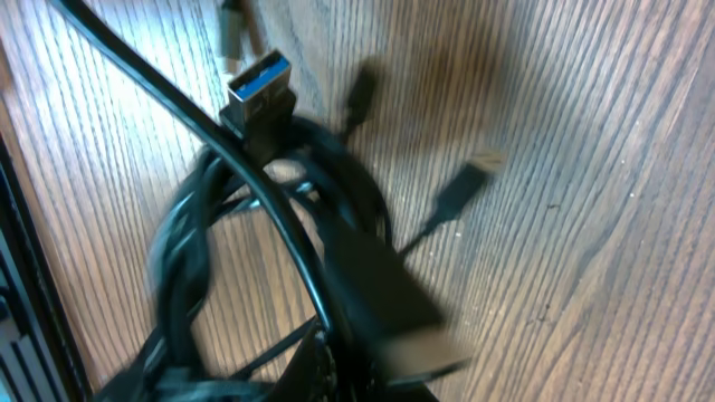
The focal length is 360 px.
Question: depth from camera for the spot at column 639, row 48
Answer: Roughly 15.7 cm from the viewpoint.

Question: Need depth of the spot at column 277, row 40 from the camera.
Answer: Roughly 17.8 cm.

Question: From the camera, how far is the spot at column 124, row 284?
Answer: About 26.1 cm from the camera.

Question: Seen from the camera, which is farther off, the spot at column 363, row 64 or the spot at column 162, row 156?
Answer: The farther one is the spot at column 162, row 156.

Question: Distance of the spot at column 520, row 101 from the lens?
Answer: 17.3 cm, roughly.

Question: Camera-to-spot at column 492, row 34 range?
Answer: It's 16.3 cm away.

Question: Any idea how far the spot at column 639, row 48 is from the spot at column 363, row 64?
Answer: Around 12.2 cm.

